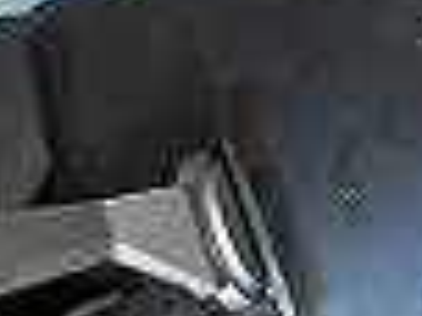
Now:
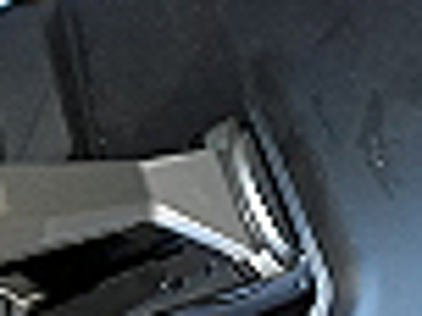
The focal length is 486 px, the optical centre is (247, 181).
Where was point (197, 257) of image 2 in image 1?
[159, 295]
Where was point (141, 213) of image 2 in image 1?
[103, 252]
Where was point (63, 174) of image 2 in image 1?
[24, 220]
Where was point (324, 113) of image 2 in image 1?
[298, 147]
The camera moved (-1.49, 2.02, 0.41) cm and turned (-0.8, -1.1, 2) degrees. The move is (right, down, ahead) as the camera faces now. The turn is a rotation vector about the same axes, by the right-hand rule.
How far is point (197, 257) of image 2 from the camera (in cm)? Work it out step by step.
Match in image 1: (159, 295)
Lens distortion: small
Without the rotation = (159, 295) rotated by (0.8, 1.1, -2) degrees = (173, 290)
Disparity in y = 290 - 257 = 33 px
Pixels from centre = 290 - 181 = 109 px
Depth = (focal length * move down - pixels from centre * move ahead) / disparity = (486 * 2.02 - 109 * 0.41) / 33 = (981.72 - 44.69) / 33 = 937.03 / 33 = 28.4 cm
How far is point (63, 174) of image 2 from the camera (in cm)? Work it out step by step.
Match in image 1: (24, 220)
Lens distortion: small
Without the rotation = (24, 220) rotated by (0.8, 1.1, -2) degrees = (37, 220)
Disparity in y = 220 - 174 = 46 px
Pixels from centre = 220 - 181 = 39 px
Depth = (focal length * move down - pixels from centre * move ahead) / disparity = (486 * 2.02 - 39 * 0.41) / 46 = (981.72 - 15.99) / 46 = 965.73 / 46 = 21.0 cm
